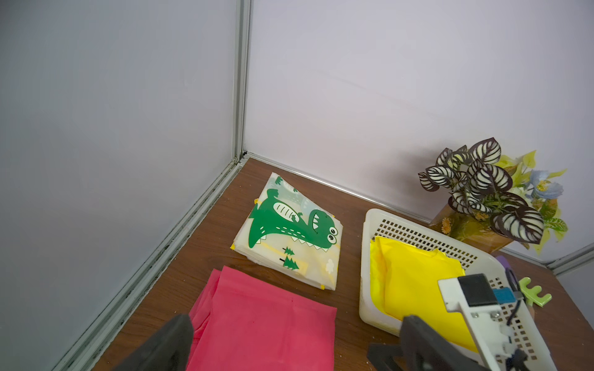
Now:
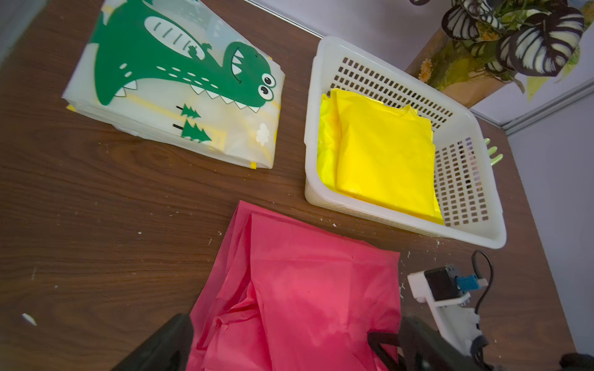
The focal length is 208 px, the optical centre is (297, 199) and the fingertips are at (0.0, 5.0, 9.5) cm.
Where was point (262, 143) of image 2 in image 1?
[329, 272]
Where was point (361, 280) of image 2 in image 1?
out of view
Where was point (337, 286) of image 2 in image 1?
out of view
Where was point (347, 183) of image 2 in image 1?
[392, 306]
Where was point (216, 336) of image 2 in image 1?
out of view
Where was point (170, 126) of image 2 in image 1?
[278, 259]
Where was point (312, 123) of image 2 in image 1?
[366, 261]
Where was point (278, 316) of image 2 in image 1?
out of view
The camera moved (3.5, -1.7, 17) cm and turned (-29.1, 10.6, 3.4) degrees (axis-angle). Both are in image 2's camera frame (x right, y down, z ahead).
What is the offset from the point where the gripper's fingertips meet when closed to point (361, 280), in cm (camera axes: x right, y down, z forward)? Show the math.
Match in image 1: out of view, so can't triangulate
Estimated depth ≈ 31.0 cm
Right of the camera ≈ 9.5 cm
Down from the camera ≈ 11.2 cm
Offset = (right, down, depth) - fingertips = (9.5, 11.2, 31.0) - (0.0, 5.0, 9.5) = (9.5, 6.2, 21.5) cm
Is that point where the fingertips would close? no
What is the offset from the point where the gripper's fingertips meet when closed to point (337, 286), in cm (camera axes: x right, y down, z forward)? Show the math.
Match in image 1: out of view, so can't triangulate
Estimated depth ≈ 29.3 cm
Right of the camera ≈ 5.6 cm
Down from the camera ≈ 11.3 cm
Offset = (right, down, depth) - fingertips = (5.6, 11.3, 29.3) - (0.0, 5.0, 9.5) = (5.6, 6.3, 19.8) cm
Is that point where the fingertips would close? no
